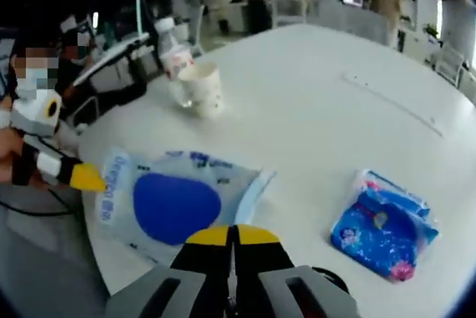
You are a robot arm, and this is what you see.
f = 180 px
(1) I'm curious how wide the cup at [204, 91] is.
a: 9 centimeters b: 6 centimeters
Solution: b: 6 centimeters
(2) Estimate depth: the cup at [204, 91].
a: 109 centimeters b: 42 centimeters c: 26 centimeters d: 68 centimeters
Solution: c: 26 centimeters
